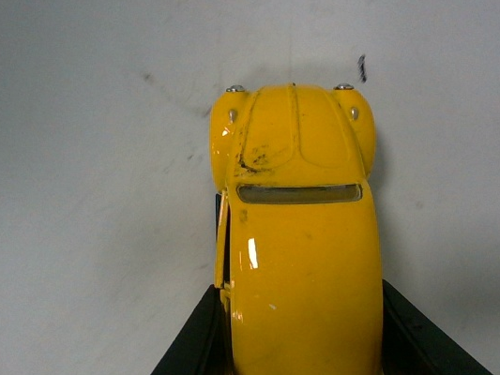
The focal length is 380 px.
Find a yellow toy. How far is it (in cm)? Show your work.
Location: (299, 267)
Opposite edges: (216, 260), (379, 255)
Span in pixels = sqrt((379 - 216)**2 + (260 - 255)**2) = 163 px
True span ~ 3.7 cm
Depth = focal length * true span / span in pixels = 380 * 3.7 / 163 = 8.6 cm
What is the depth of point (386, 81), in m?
0.126
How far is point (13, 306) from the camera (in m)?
0.114
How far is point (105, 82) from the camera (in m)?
0.124
